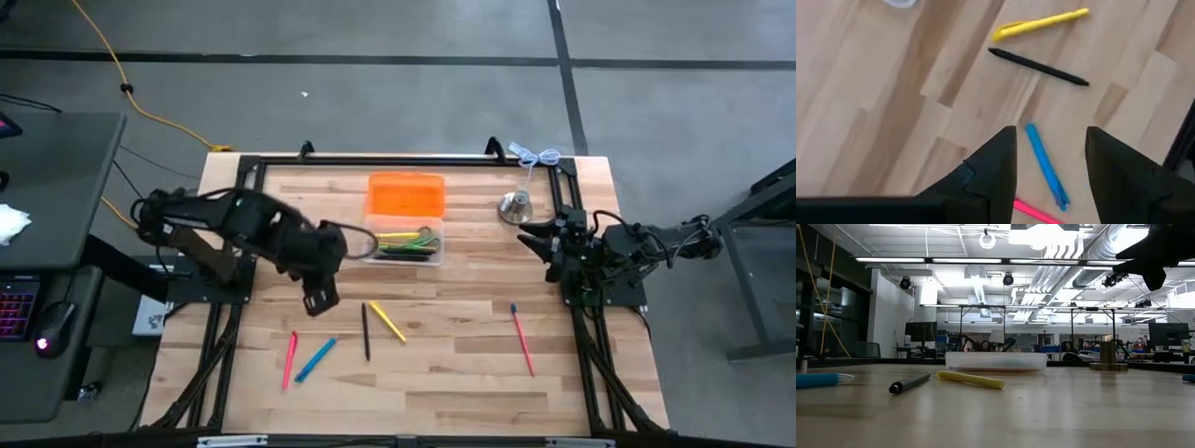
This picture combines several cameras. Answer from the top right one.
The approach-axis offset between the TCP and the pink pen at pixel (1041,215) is 22.6 cm.
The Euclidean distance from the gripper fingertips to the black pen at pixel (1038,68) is 28.9 cm.
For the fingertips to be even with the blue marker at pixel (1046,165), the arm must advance 24.3 cm.
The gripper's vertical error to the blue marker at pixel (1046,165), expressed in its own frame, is 17.6 cm down.
